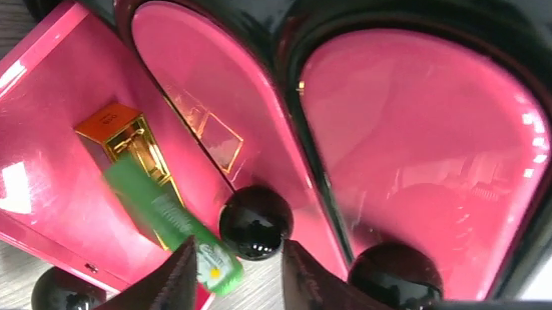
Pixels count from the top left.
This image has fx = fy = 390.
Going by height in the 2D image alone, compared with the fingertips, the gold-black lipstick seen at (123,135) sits higher.
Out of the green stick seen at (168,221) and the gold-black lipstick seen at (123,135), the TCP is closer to the green stick.
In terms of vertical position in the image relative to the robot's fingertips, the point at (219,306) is further down.
